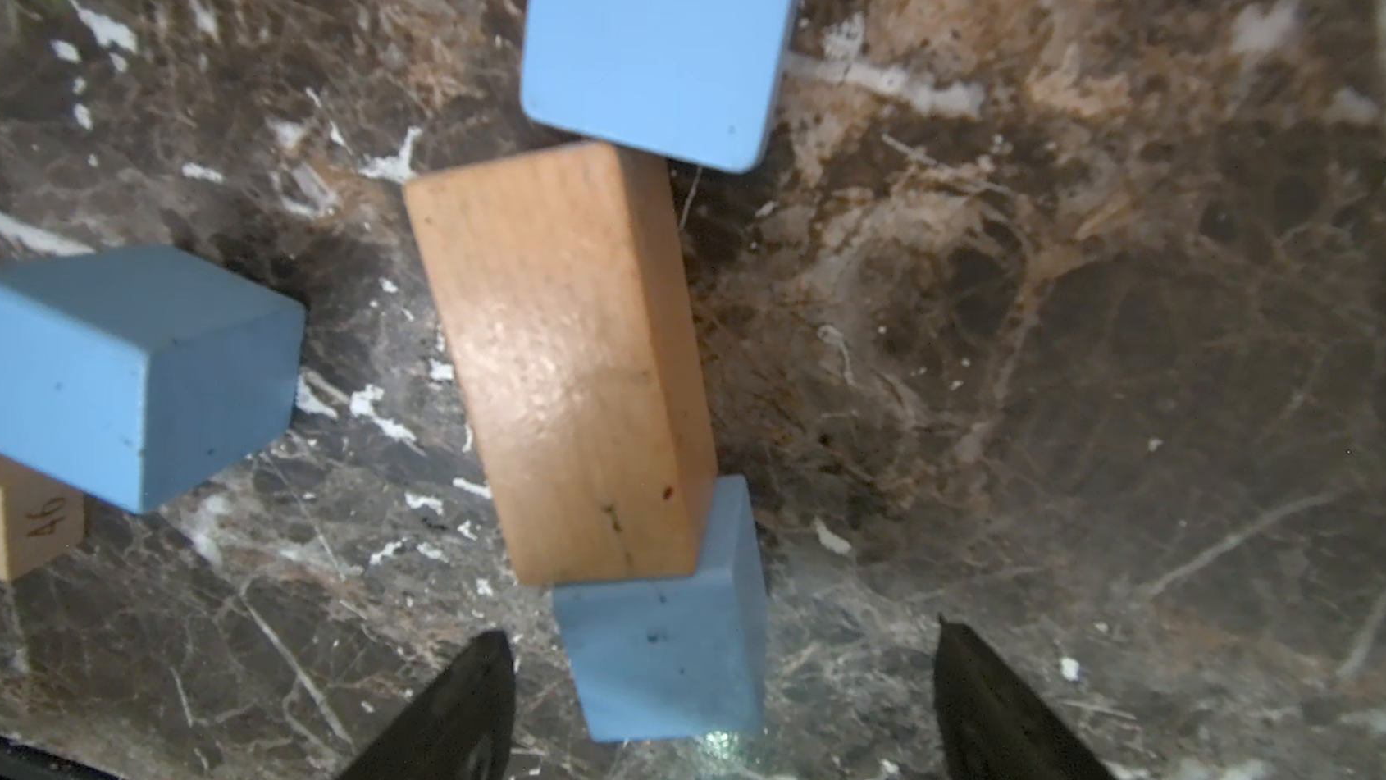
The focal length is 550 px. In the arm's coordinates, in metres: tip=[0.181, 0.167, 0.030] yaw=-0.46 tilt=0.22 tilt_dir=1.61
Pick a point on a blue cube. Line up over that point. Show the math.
Blue cube: pixel (662, 620)
Spot straight below the gripper: (725, 657)
Error right in the picture ≈ -0.010 m
Error up in the picture ≈ 0.011 m
Picture right, in the arm's axes = (cos(yaw), sin(yaw)) = (cos(-0.46), sin(-0.46)) = (0.896, -0.444)
Picture up, in the arm's axes = (-sin(yaw), cos(yaw)) = (0.444, 0.896)
Move = error right × picture right + error up × picture up = -0.010 × (0.896, -0.444) + 0.011 × (0.444, 0.896) = (-0.004, 0.014) m
Goal = tip + move = (0.181, 0.167) + (-0.004, 0.014) = (0.177, 0.181) m
Length of the move = √((-0.004)² + 0.014²) = 0.015 m
Lined up to begin with (within 0.02 m)? 0.015 < 0.02, so yes
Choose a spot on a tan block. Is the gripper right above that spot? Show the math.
Tan block: pixel (560, 357)
Spot straight below the gripper: (725, 657)
Error right in the picture ≈ -0.022 m
Error up in the picture ≈ 0.052 m
Picture right, in the arm's axes = (cos(yaw), sin(yaw)) = (cos(-0.46), sin(-0.46)) = (0.896, -0.444)
Picture up, in the arm's axes = (-sin(yaw), cos(yaw)) = (0.444, 0.896)
Move = error right × picture right + error up × picture up = -0.022 × (0.896, -0.444) + 0.052 × (0.444, 0.896) = (0.003, 0.056) m
Goal = tip + move = (0.181, 0.167) + (0.003, 0.056) = (0.184, 0.223) m
Length of the move = √(0.003² + 0.056²) = 0.056 m
Lined up (within 0.02 m)? 0.056 ≥ 0.02, so no
